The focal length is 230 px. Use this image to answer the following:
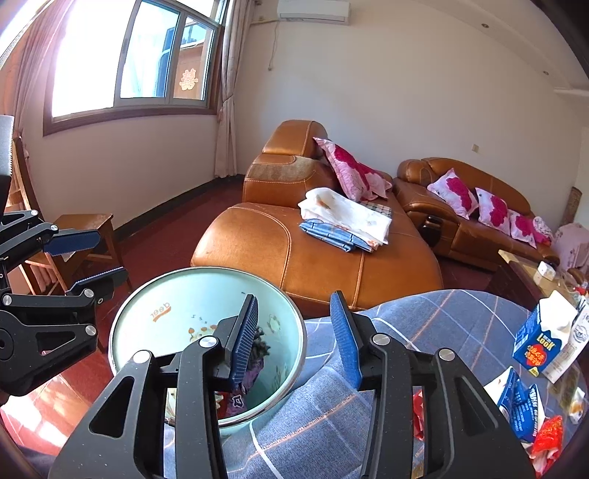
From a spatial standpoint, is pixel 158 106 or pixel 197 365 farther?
pixel 158 106

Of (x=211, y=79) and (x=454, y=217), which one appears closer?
(x=454, y=217)

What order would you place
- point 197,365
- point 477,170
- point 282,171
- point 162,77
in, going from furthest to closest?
point 477,170 → point 162,77 → point 282,171 → point 197,365

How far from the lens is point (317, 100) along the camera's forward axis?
7.116ft

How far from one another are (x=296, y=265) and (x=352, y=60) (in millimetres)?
2441

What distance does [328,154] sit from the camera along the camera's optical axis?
1353 millimetres

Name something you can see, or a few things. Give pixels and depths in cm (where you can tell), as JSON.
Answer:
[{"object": "blue carton", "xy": [541, 337]}, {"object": "worktop", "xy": [423, 324], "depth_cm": 23.6}]

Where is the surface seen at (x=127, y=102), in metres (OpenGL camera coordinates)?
(-1.151, 0.977, -1.060)

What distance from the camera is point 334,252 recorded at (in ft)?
2.72

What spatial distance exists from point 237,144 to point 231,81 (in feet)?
2.64

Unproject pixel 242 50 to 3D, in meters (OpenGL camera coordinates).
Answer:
(-0.563, 2.213, -1.888)

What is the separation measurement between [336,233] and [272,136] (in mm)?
903

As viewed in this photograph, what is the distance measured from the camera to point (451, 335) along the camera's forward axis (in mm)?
221

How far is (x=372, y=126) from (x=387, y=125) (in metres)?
0.18

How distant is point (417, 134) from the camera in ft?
6.81

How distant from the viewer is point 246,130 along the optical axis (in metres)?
2.45

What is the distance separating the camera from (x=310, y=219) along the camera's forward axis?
3.016ft

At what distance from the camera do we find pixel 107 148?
102.2 centimetres
